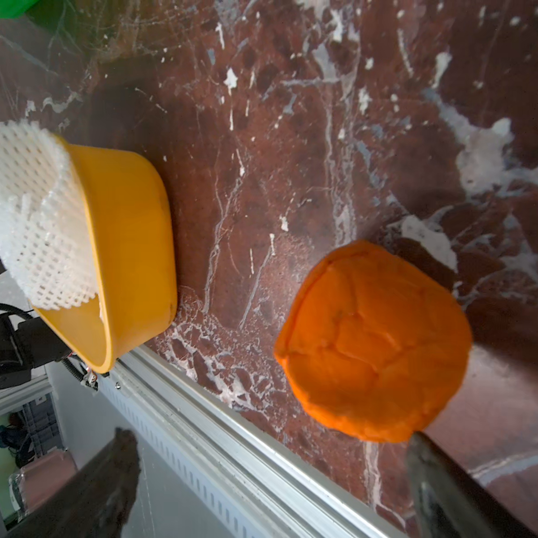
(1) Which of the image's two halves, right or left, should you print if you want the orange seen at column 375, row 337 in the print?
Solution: right
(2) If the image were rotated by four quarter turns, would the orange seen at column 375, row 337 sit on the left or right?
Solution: right
